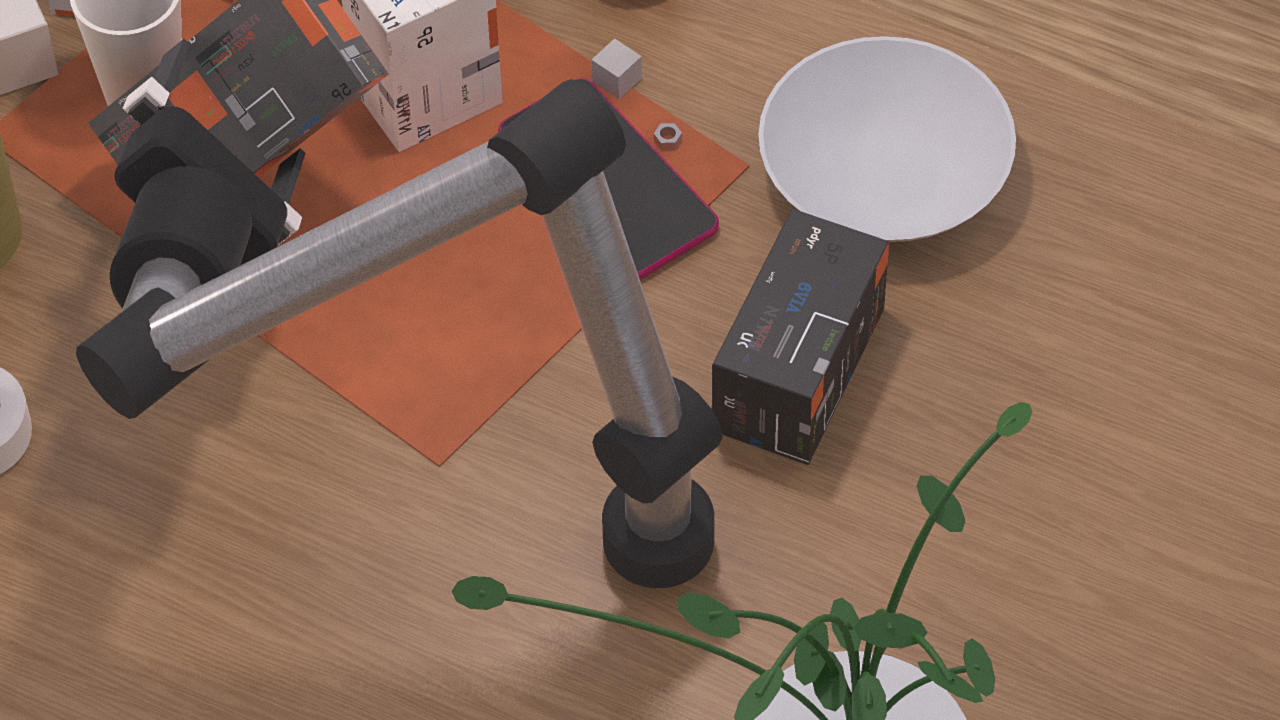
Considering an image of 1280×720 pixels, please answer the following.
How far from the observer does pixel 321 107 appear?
234.1cm

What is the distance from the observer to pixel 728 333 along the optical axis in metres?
2.312

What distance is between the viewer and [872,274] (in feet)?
7.663

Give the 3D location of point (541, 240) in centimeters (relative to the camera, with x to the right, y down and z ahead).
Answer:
(-6.4, -7.8, 244.3)

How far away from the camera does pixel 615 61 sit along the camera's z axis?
8.191ft

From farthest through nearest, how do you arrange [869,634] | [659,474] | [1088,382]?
[1088,382] > [659,474] > [869,634]

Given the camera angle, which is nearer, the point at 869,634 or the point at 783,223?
the point at 869,634

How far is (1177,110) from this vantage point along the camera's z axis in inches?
131.12

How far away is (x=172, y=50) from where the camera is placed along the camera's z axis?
2.352 metres

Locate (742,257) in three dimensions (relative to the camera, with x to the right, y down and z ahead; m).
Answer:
(0.066, -0.066, 2.436)

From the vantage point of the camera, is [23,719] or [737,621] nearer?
[737,621]

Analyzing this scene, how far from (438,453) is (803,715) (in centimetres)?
35.4

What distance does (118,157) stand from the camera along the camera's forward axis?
2.403 metres

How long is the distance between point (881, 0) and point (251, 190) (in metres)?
1.230

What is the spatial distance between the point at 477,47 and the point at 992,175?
1.129ft

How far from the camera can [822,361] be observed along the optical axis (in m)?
2.299

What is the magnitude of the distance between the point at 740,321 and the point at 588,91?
29.7cm
